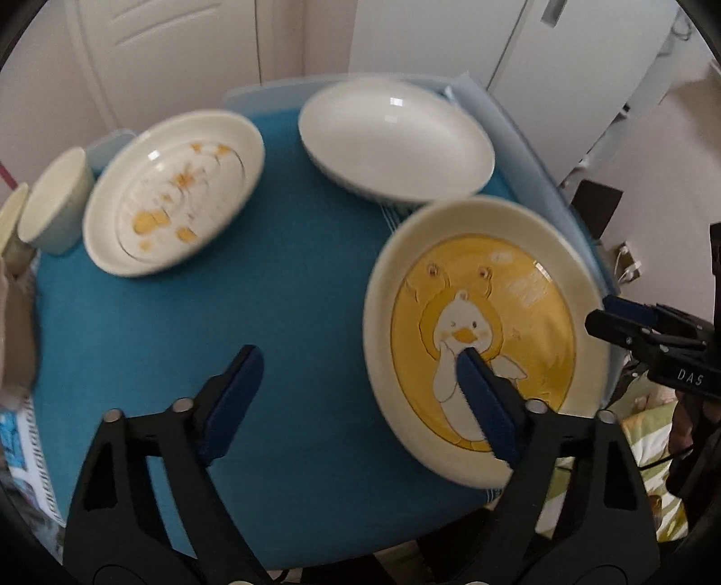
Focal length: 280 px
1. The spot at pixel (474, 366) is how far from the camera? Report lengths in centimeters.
9.2
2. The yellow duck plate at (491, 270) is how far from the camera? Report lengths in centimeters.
21.0
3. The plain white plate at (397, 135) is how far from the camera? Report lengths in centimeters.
26.9
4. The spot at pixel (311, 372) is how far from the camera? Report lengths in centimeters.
18.7
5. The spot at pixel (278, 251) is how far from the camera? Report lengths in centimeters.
22.4
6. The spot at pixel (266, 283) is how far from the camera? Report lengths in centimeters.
21.1
